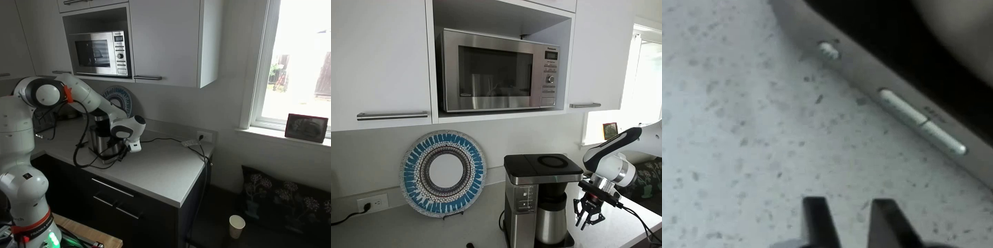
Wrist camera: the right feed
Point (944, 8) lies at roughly 7.2 inches from the camera.
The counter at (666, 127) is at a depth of 7.7 inches.
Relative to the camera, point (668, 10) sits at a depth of 8.2 inches.
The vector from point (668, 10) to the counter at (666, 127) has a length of 1.9 inches.
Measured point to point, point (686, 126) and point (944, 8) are 4.0 inches apart.
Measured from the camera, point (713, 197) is 7.6 inches away.
